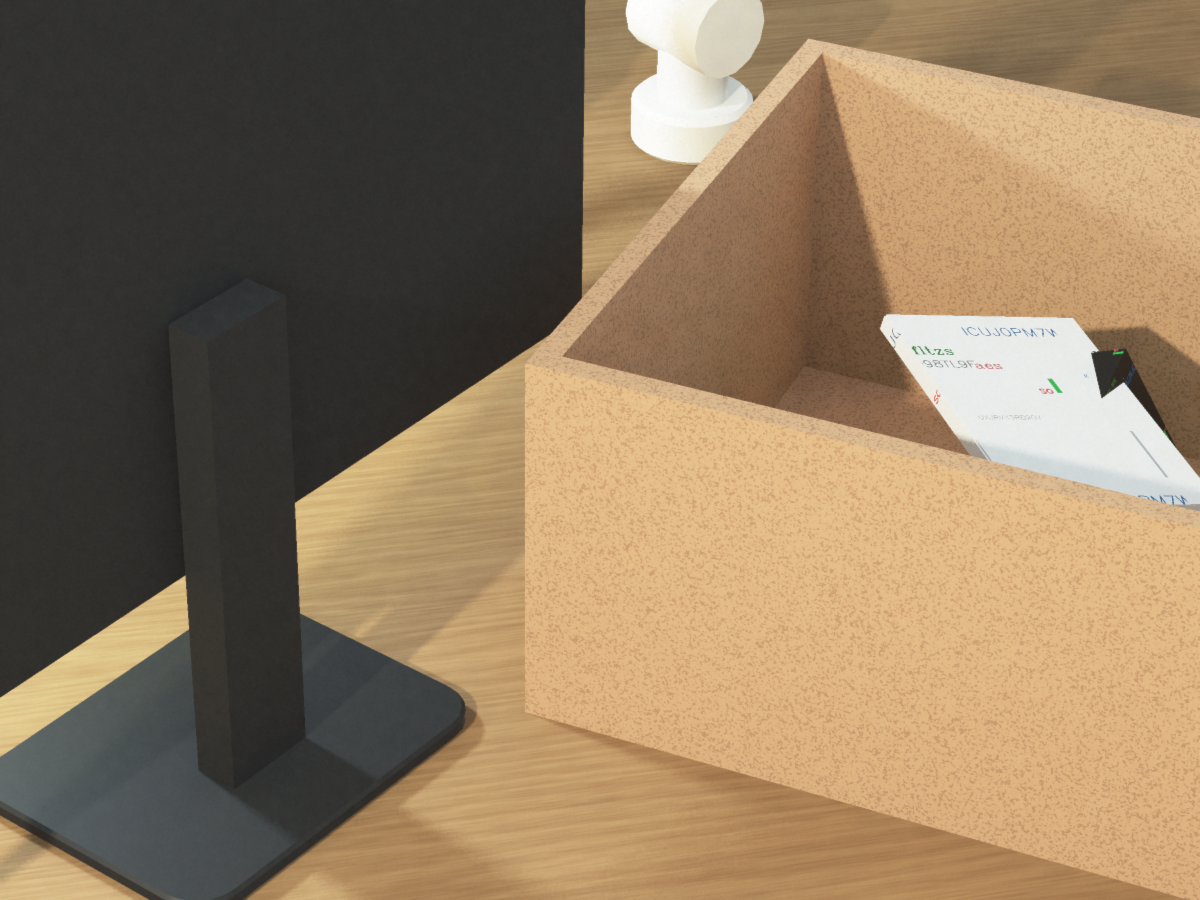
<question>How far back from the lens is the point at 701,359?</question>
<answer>6.2 feet.</answer>
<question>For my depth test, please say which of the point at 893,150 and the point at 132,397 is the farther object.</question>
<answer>The point at 893,150.</answer>
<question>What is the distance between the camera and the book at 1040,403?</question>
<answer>5.9 feet.</answer>
